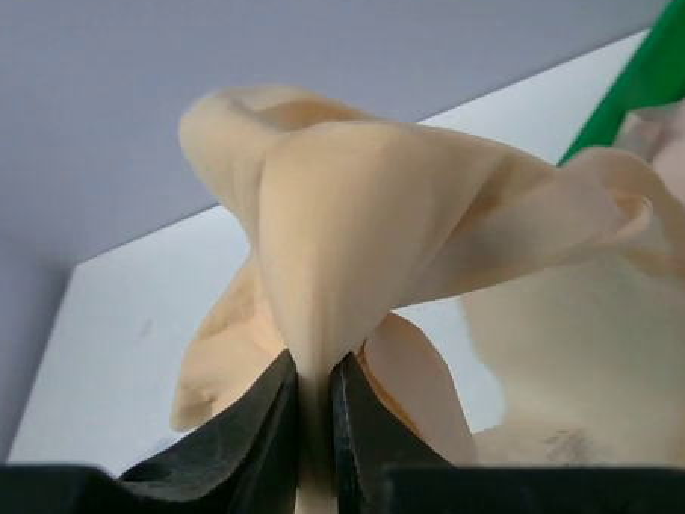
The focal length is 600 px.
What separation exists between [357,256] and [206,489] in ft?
0.237

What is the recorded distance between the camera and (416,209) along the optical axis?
0.433ft

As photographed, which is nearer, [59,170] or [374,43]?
[374,43]

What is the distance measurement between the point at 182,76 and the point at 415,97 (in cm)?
25.4

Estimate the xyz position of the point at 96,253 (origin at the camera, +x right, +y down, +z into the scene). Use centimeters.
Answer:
(-40.8, -0.6, 98.0)

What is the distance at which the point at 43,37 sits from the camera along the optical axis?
62.0cm

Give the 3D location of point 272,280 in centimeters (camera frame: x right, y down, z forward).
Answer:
(-1.6, 0.6, 13.7)

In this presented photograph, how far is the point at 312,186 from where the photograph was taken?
0.130 m

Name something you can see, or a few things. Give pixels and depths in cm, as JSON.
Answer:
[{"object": "bra", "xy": [418, 216], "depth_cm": 13.2}]

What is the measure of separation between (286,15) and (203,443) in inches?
22.14

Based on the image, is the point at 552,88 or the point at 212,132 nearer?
the point at 212,132

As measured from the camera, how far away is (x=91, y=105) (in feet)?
2.292

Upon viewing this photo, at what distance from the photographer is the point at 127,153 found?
76.8 centimetres

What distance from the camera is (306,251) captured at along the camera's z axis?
0.130 m

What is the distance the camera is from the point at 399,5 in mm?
566

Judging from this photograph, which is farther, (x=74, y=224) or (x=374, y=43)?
(x=74, y=224)

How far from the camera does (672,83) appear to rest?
0.486m
